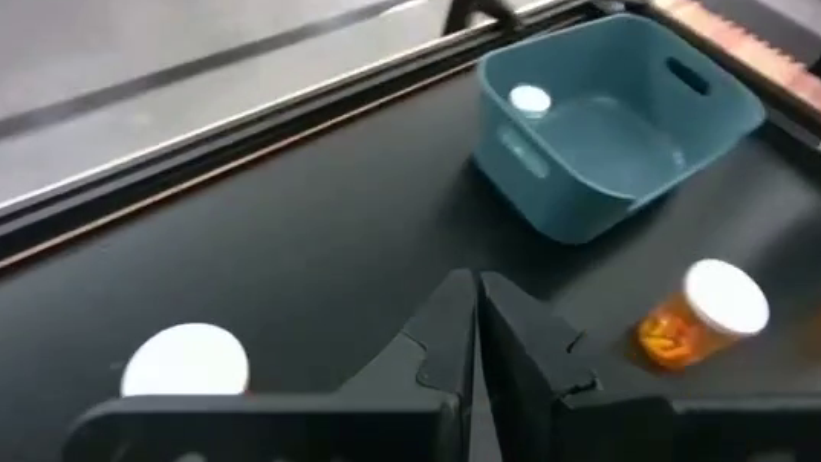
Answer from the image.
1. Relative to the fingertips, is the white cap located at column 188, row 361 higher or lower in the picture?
In the picture, the white cap located at column 188, row 361 appears lower than the fingertips.
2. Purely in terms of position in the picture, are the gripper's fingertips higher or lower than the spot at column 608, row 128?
The gripper's fingertips are lower in the picture.
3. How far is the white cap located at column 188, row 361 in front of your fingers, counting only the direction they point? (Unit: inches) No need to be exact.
The white cap located at column 188, row 361 is 3 in ahead.
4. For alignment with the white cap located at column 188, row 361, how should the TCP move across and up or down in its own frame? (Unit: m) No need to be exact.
Aligning the claw with the white cap located at column 188, row 361 in the gripper's own frame takes 0.11 m to the left and 0.07 m down.
